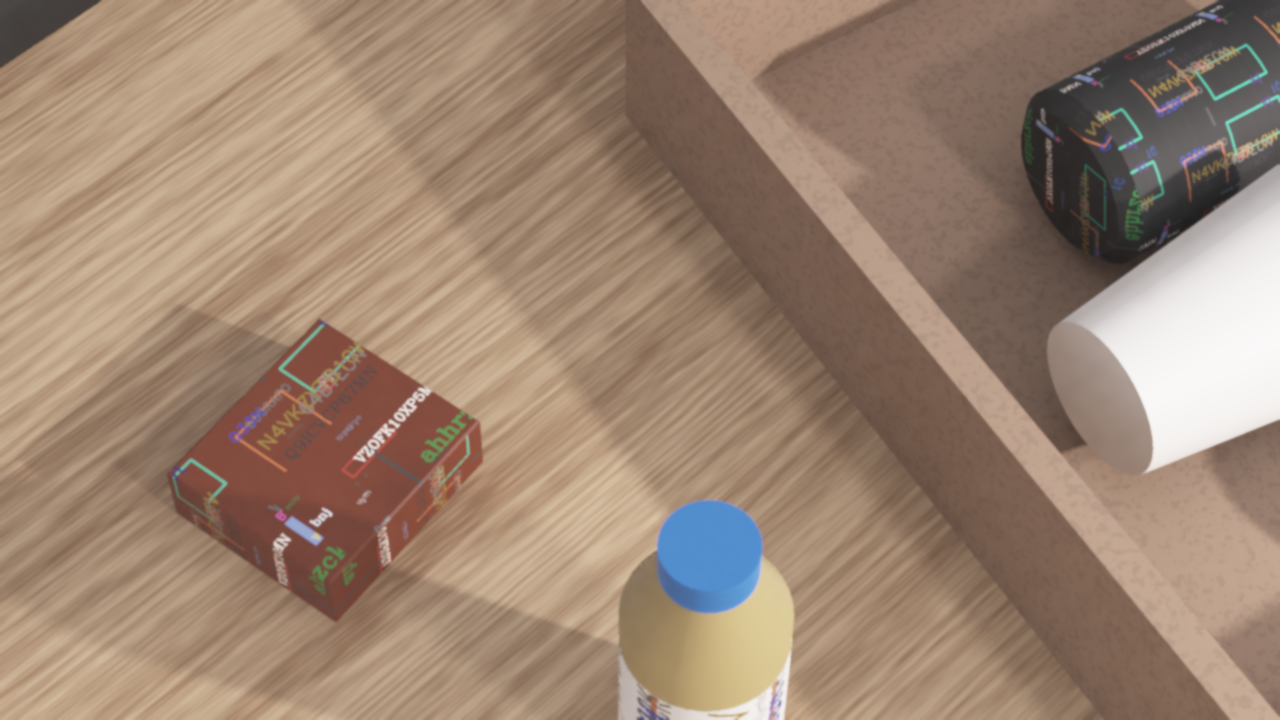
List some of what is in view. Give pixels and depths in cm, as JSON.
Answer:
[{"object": "box", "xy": [326, 468], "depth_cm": 93.6}]

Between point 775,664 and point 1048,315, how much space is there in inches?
9.08

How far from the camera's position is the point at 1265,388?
3.023 feet

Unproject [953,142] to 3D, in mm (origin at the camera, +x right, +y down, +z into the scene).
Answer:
(116, -81, 1045)

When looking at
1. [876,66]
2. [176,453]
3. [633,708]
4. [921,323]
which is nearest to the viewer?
[633,708]

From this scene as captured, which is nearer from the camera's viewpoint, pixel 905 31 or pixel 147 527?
pixel 147 527

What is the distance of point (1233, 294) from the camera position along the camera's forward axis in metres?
0.92

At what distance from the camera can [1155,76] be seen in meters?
0.98

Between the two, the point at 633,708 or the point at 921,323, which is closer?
the point at 633,708

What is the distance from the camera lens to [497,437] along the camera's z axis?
3.201 feet

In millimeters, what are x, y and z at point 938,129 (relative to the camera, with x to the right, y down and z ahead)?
(111, -86, 1049)

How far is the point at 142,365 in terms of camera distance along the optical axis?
991mm

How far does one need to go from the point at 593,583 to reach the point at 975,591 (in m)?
0.13

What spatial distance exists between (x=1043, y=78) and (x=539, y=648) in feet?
1.00

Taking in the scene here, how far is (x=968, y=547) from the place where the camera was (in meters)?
0.95

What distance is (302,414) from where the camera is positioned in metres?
0.95

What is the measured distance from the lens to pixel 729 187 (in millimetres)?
995

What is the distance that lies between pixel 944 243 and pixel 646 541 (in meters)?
0.16
